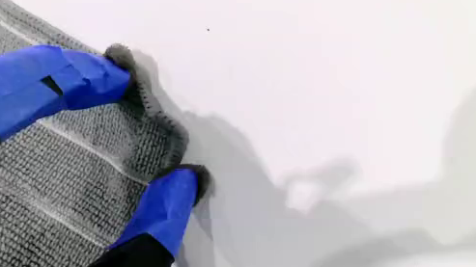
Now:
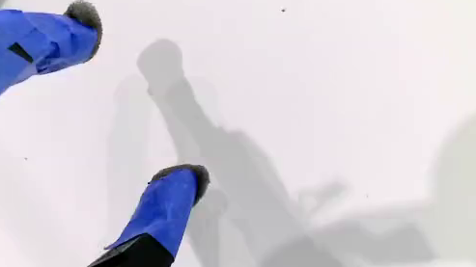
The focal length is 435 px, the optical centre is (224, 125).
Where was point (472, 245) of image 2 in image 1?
out of view
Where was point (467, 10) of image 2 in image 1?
out of view
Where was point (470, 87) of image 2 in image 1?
out of view
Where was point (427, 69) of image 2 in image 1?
out of view
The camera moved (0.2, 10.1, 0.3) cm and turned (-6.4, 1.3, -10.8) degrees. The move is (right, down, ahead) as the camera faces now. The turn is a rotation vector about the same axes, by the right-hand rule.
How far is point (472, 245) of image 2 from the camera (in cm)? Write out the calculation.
In image 1: out of view, so can't triangulate
Depth by eye ≈ 12.0 cm
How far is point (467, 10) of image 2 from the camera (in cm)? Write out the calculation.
In image 1: out of view, so can't triangulate
Depth by eye ≈ 11.1 cm
